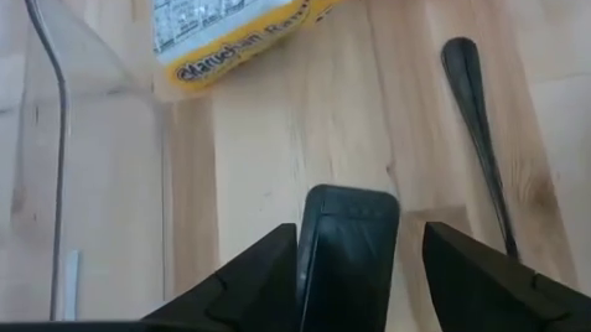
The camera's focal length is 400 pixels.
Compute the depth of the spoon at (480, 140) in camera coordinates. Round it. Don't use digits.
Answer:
twenty centimetres
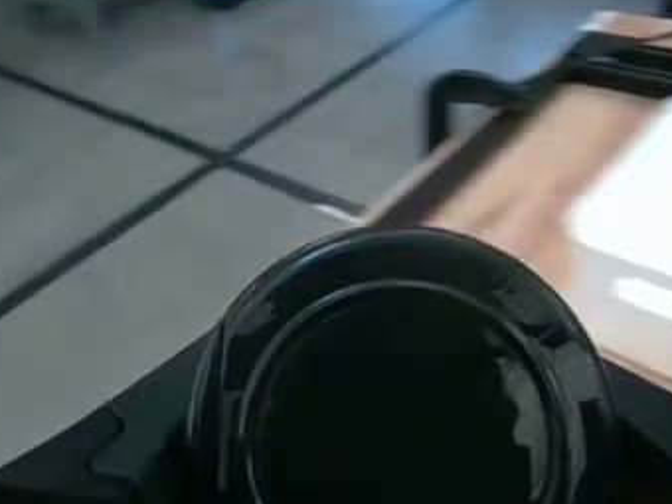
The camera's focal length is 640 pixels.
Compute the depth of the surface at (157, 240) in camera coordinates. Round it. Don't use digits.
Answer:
one hundred ninety-six centimetres
